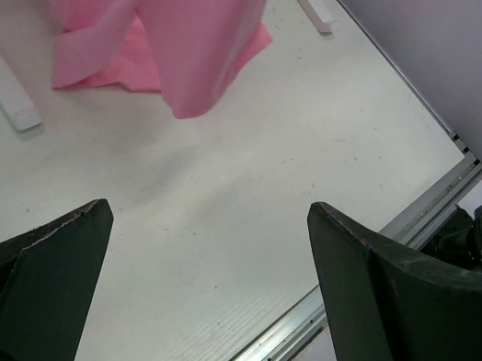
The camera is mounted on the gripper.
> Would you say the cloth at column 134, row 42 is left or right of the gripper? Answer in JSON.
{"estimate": "left"}
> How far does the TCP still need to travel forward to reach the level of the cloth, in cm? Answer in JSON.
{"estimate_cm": 34.9}
